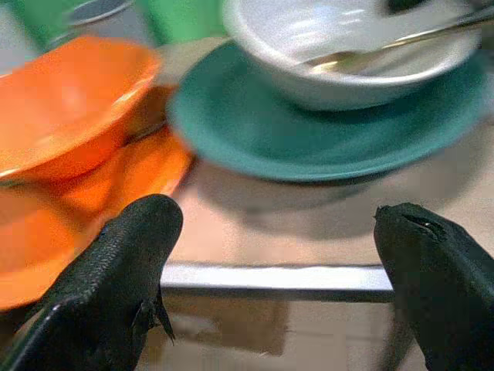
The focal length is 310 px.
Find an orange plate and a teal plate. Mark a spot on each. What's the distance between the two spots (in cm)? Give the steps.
Orange plate: at (69, 103), depth ≈ 31.0 cm
Teal plate: at (235, 121), depth ≈ 25.6 cm
Offset across the image ≈ 17.0 cm
Depth offset = 31.0 − 25.6 = 5.4 cm
Total distance = √(offset across the image² + depth offset²) = √(17.0² + 5.4²) = 17.8 cm
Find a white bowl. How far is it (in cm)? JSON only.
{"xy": [282, 34], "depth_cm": 29.0}
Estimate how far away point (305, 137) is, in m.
0.24
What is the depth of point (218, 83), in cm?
28.3
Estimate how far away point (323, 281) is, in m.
0.17
